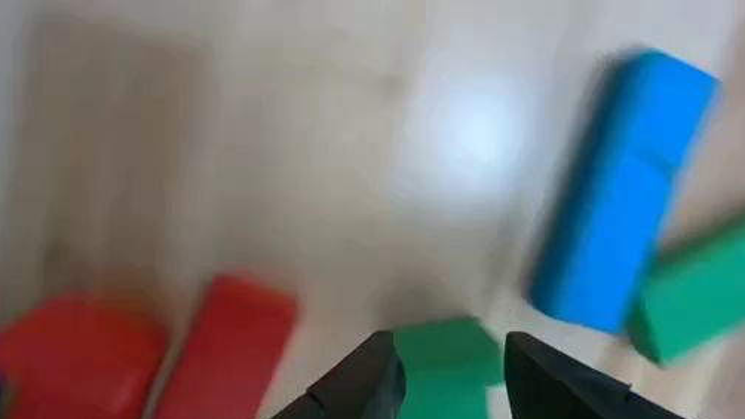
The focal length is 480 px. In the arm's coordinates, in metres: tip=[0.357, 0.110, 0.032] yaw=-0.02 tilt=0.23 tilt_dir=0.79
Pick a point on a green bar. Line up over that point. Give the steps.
Green bar: at (729, 280)
Where the gripper would land: (428, 313)
Gap right in the image ≈ 0.089 m
Gap up in the image ≈ 0.010 m
Image right, in the arm's axes = (cos(yaw), sin(yaw)) = (cos(-0.02), sin(-0.02)) = (1.000, -0.020)
Image up, in the arm's axes = (-sin(yaw), cos(yaw)) = (0.020, 1.000)
Move = gap right × image right + gap up × image up = 0.089 × (1.000, -0.020) + 0.010 × (0.020, 1.000) = (0.089, 0.008) m
New position = tip + move = (0.357, 0.110) + (0.089, 0.008) = (0.446, 0.118) m
Length of the move = √(0.089² + 0.008²) = 0.089 m
Lined up to begin with (within 0.02 m)? 0.089 ≥ 0.02, so no
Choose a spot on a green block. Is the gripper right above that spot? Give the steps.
Green block: at (445, 400)
Where the gripper would land: (428, 313)
Gap right in the image ≈ -0.001 m
Gap up in the image ≈ -0.014 m
Image right, in the arm's axes = (cos(yaw), sin(yaw)) = (cos(-0.02), sin(-0.02)) = (1.000, -0.020)
Image up, in the arm's axes = (-sin(yaw), cos(yaw)) = (0.020, 1.000)
Move = gap right × image right + gap up × image up = -0.001 × (1.000, -0.020) + (-0.014) × (0.020, 1.000) = (-0.001, -0.014) m
New position = tip + move = (0.357, 0.110) + (-0.001, -0.014) = (0.356, 0.096) m
Length of the move = √((-0.001)² + (-0.014)²) = 0.014 m
Lined up (within 0.02 m)? 0.014 < 0.02, so yes
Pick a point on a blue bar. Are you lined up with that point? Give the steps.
Blue bar: at (622, 187)
Where the gripper would land: (428, 313)
Gap right in the image ≈ 0.050 m
Gap up in the image ≈ 0.036 m
Image right, in the arm's axes = (cos(yaw), sin(yaw)) = (cos(-0.02), sin(-0.02)) = (1.000, -0.020)
Image up, in the arm's axes = (-sin(yaw), cos(yaw)) = (0.020, 1.000)
Move = gap right × image right + gap up × image up = 0.050 × (1.000, -0.020) + 0.036 × (0.020, 1.000) = (0.051, 0.035) m
New position = tip + move = (0.357, 0.110) + (0.051, 0.035) = (0.408, 0.145) m
Length of the move = √(0.051² + 0.035²) = 0.062 m
Lined up (within 0.02 m)? 0.062 ≥ 0.02, so no
